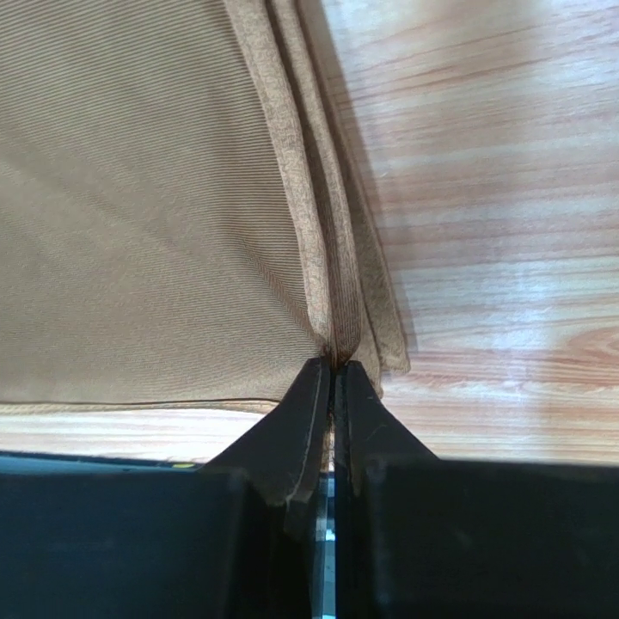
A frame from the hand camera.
Question: Along the approach direction, how far must the gripper still advance to reach the cloth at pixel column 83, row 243, in mm?
Answer: 35

